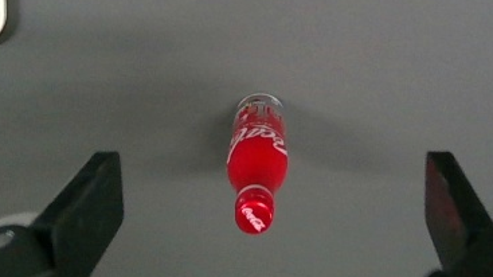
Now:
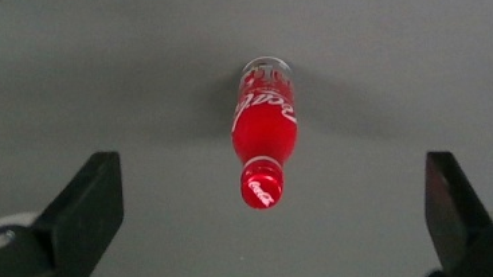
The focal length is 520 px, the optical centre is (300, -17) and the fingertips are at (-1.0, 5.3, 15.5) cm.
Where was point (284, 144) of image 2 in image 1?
[275, 174]
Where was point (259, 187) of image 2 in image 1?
[252, 213]
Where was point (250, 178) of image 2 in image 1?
[243, 204]
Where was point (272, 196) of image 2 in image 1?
[263, 222]
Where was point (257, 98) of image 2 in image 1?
[250, 132]
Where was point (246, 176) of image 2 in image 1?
[239, 203]
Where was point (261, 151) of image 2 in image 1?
[253, 180]
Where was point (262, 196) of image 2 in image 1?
[254, 222]
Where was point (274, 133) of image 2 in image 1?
[266, 164]
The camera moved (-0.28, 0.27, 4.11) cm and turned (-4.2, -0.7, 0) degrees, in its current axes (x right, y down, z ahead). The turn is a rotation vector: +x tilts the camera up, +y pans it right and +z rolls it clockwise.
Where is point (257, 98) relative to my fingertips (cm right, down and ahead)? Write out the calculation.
Match in image 1: (250, 132)
Lens distortion: small
Corrected for the turn = (250, 132) rotated by (4.2, 0.7, 0) degrees = (257, 91)
Shift in y = 91 - 98 = -7 px, too small to triangulate
Estimated depth ~ 41.4 cm
Right of the camera = (x - centre x) * depth / focal length = (257 - 300) * 41.4 / 520 = -3.4 cm
Down from the camera = (y - centre y) * depth / focal length = (98 - (-17)) * 41.4 / 520 = 9.2 cm
Offset = (right, down, depth) - fingertips = (-3.4, 9.2, 41.4) - (-1.0, 5.3, 15.5) = (-2.4, 3.9, 25.9) cm
Between the fingers? no
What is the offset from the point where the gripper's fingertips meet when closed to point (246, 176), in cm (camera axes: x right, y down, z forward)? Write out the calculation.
Match in image 1: (239, 203)
Lens distortion: small
Corrected for the turn = (239, 203) rotated by (4.2, 0.7, 0) degrees = (247, 159)
Shift in y = 159 - 176 = -17 px
Pixels from centre = 159 - (-17) = 176 px
Depth = (focal length * move down - pixels from centre * move ahead) / shift = (520 * 0.27 - 176 * 4.11) / (-17) = (140.4 - 723.36) / (-17) = -582.96 / (-17) = 34.3 cm
Right of the camera = (x - centre x) * depth / focal length = (246 - 300) * 34.3 / 520 = -3.6 cm
Down from the camera = (y - centre y) * depth / focal length = (176 - (-17)) * 34.3 / 520 = 12.7 cm
Offset = (right, down, depth) - fingertips = (-3.6, 12.7, 34.3) - (-1.0, 5.3, 15.5) = (-2.6, 7.4, 18.8) cm
Between the fingers? no
